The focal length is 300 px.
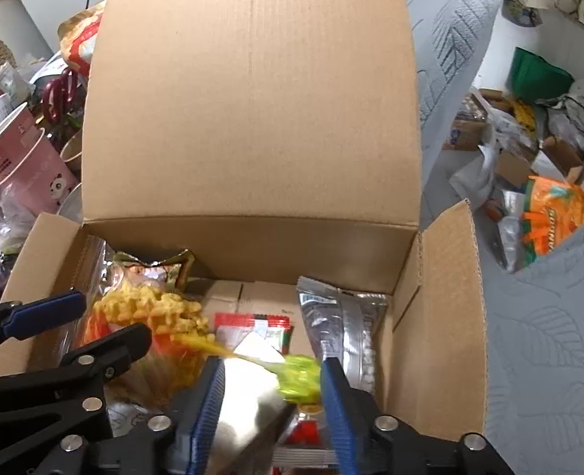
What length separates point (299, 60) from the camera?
0.144 m

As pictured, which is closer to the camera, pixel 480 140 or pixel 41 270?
pixel 41 270

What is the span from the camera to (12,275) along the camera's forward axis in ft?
0.463

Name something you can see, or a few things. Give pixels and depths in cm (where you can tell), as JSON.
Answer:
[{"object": "green-wrapped lollipop", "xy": [299, 376], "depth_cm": 14.5}, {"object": "silver foil packet", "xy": [250, 400], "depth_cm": 14.1}, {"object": "grey leaf-pattern cushion", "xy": [575, 343]}, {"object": "orange bag", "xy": [554, 214]}]

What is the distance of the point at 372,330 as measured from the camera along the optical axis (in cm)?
18.9

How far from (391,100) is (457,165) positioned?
1.361m

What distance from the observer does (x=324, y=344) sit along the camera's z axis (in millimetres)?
163

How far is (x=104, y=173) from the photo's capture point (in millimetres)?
181

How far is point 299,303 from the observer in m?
0.199

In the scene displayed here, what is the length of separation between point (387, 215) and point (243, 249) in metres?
0.094

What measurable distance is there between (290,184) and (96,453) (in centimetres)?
14.2

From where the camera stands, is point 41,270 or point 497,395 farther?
point 497,395

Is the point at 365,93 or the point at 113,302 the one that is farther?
the point at 113,302

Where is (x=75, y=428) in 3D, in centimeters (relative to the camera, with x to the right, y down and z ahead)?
(-6.1, 5.2, 5.6)

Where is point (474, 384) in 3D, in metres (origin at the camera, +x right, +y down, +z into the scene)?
(0.057, 0.042, 0.072)

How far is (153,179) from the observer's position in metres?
0.173

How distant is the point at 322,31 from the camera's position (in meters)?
0.138

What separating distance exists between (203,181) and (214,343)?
0.101m
